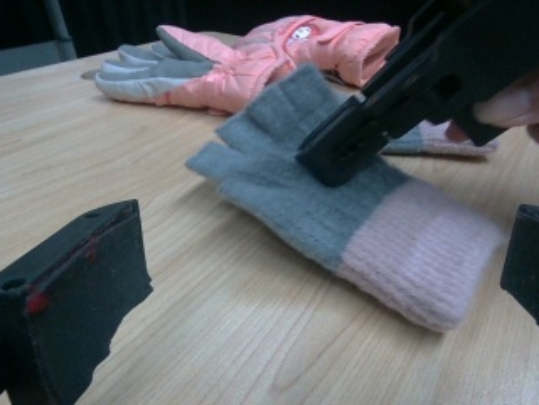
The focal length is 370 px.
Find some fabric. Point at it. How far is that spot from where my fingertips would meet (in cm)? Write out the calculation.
Where the fingertips would meet: pixel (320, 227), depth ≈ 11.4 cm
Fabric: pixel (405, 242), depth ≈ 16.4 cm
Ahead = object depth − fingertip depth = 16.4 − 11.4 = 5.0 cm
Right of the fingertips ≈ 4.2 cm
Down from the fingertips ≈ 1.0 cm
Total distance = √(ahead² + right² + down²) = √(5.0² + 4.2² + 1.0²) = 6.6 cm
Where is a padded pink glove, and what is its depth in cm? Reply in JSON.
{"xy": [346, 48], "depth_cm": 37.0}
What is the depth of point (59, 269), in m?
0.06
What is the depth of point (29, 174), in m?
0.25
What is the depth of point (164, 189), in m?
0.23
